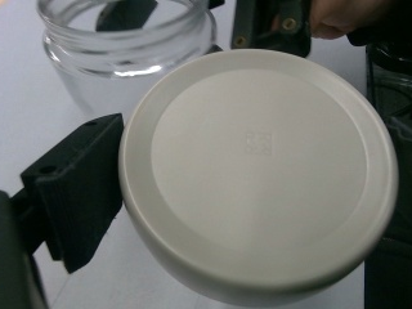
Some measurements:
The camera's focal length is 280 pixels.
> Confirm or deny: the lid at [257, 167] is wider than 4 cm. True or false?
True
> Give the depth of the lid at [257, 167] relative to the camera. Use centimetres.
8.3 cm
